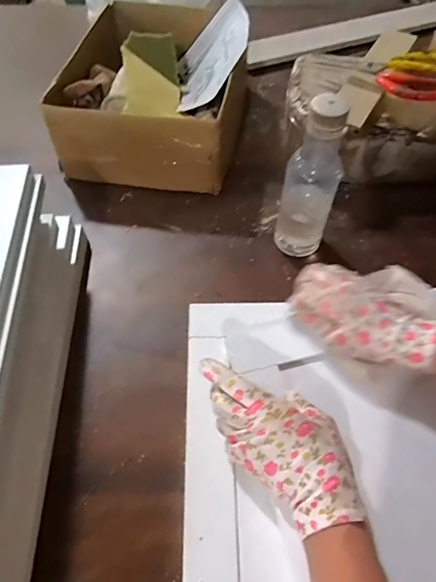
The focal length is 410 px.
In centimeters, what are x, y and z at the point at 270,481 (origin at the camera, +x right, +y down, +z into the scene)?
(4.5, 16.2, 35.0)

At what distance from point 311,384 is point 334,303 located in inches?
3.55

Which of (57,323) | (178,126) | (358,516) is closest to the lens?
(358,516)

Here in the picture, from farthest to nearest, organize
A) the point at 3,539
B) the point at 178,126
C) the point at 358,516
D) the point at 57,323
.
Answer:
the point at 178,126 > the point at 57,323 > the point at 3,539 > the point at 358,516

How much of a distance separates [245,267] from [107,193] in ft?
0.805

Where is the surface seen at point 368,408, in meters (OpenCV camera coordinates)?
(0.152, 0.119, 0.417)

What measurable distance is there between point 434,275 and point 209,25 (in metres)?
0.556

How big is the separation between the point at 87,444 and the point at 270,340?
0.732 ft

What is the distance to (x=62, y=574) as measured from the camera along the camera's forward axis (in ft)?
1.220

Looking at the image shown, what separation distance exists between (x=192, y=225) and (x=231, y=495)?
14.18 inches

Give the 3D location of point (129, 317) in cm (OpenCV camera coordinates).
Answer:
(-11.1, 3.3, 51.9)

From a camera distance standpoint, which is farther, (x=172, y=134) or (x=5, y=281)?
(x=172, y=134)

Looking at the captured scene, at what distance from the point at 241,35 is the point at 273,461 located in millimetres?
623

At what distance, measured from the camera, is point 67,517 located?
15.60 inches

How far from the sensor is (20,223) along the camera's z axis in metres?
0.425

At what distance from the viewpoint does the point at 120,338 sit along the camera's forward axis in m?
0.500

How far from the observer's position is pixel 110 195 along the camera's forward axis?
24.81 inches

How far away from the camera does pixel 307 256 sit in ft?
1.882

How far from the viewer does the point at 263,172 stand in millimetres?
660

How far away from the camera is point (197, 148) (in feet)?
1.840

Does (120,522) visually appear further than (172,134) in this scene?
No

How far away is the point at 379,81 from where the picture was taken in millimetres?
556

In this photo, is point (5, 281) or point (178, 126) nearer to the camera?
point (5, 281)
